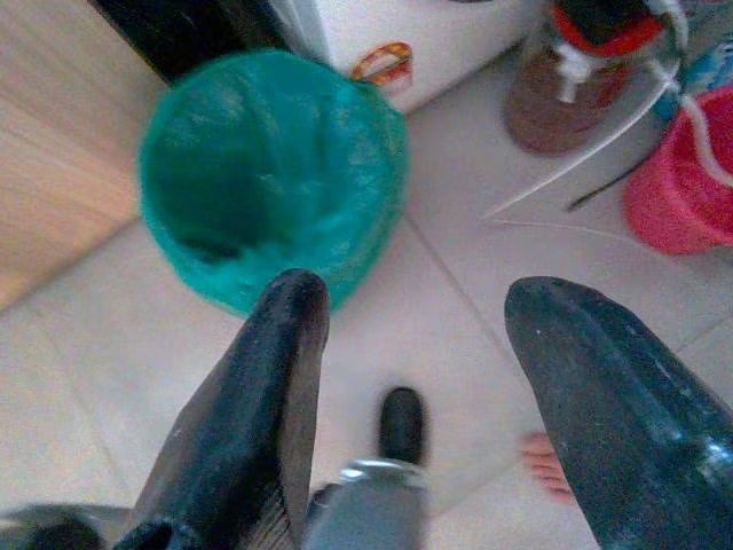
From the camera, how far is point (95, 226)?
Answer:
In this image, the depth of point (95, 226) is roughly 74.4 cm.
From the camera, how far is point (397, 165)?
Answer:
In this image, the depth of point (397, 165) is roughly 55.0 cm.
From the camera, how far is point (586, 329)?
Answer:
In this image, the depth of point (586, 329) is roughly 7.2 cm.
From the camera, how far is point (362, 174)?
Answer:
In this image, the depth of point (362, 174) is roughly 50.5 cm.
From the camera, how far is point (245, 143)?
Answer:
In this image, the depth of point (245, 143) is roughly 58.5 cm.
